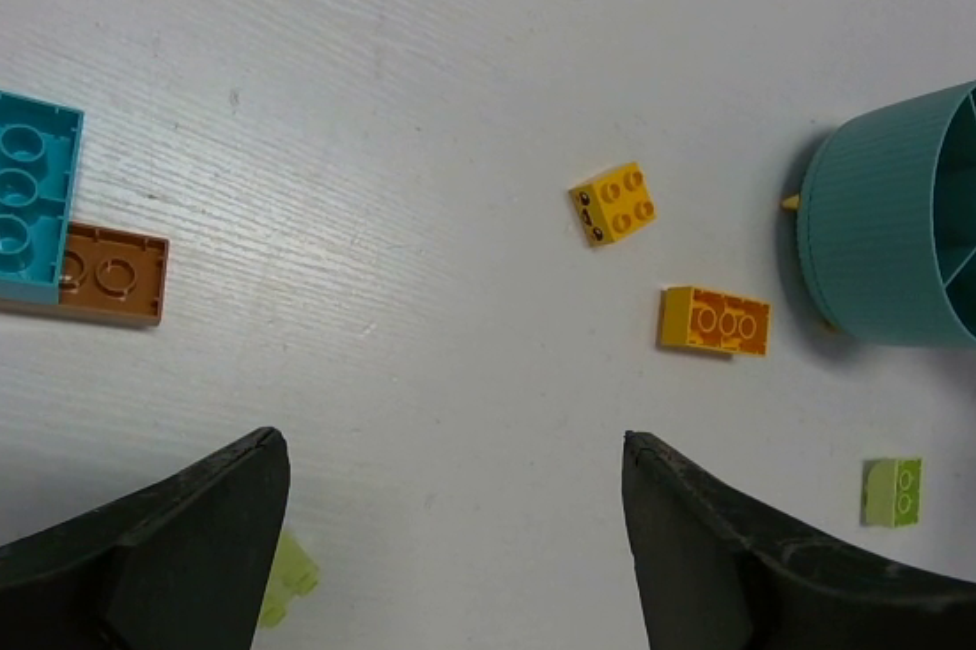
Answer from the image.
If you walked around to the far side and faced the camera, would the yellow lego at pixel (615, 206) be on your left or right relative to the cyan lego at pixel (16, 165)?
left
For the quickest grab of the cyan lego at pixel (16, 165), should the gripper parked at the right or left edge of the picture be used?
left
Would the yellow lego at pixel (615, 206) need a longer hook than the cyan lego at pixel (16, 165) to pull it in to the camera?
yes
